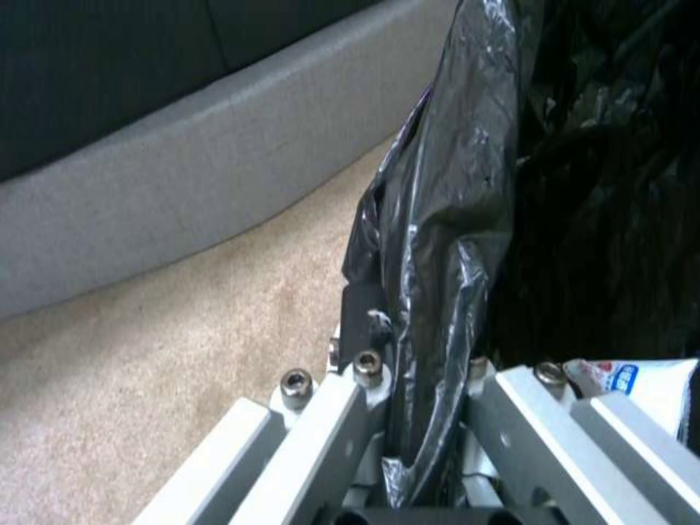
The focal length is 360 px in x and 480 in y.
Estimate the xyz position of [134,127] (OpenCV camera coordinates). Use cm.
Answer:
(-27.0, -13.7, 44.3)

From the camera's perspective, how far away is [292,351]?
48.3cm

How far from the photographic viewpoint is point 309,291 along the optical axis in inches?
20.98

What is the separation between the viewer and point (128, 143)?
440 mm

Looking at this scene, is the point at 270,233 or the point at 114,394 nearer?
the point at 114,394

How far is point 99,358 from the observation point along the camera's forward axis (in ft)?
1.66

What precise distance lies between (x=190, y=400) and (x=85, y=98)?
0.975ft

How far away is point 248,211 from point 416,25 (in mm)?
353

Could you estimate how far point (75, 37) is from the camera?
1.224 ft

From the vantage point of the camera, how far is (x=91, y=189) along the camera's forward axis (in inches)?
17.96

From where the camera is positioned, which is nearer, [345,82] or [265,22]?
[265,22]

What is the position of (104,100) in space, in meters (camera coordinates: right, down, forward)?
(-0.289, -0.152, 0.414)

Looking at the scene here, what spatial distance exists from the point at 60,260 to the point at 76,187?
11.4 cm

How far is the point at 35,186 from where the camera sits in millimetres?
426

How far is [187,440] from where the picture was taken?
0.43m

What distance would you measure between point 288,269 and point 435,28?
1.294ft

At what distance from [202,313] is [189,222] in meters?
0.11

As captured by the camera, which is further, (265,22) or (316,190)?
(316,190)

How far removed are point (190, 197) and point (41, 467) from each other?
0.31 meters

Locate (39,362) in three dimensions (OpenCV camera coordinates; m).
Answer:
(-0.451, 0.097, 0.512)

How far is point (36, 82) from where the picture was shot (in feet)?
1.23
